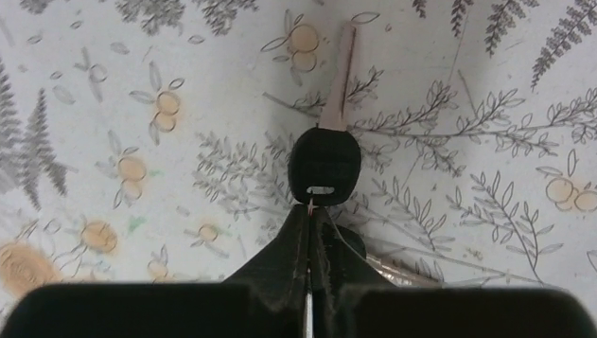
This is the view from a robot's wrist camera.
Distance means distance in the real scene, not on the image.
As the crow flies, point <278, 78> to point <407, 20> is 4.9 centimetres.
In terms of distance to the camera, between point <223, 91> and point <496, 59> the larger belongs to point <223, 91>.
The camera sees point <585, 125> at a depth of 13.2 centimetres.
